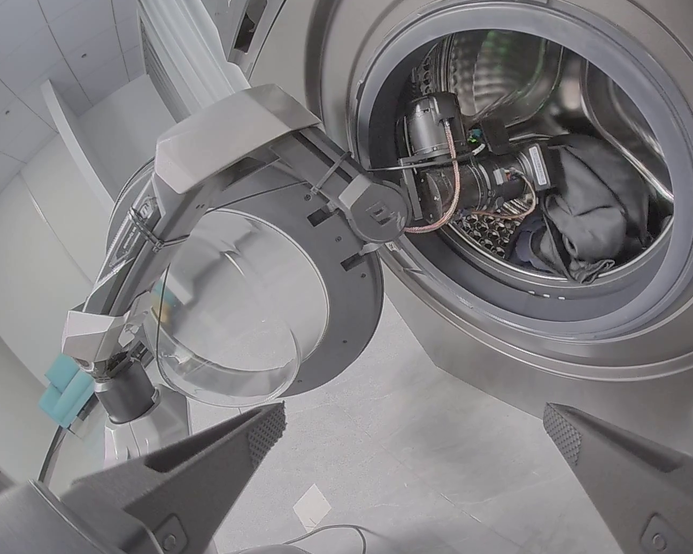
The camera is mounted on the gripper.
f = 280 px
* **the spot at pixel x=424, y=436 camera depth (m):** 0.559
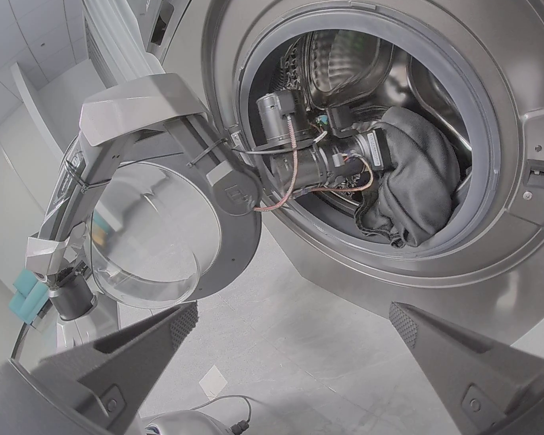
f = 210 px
* **the spot at pixel x=334, y=237 camera depth (m):** 0.358
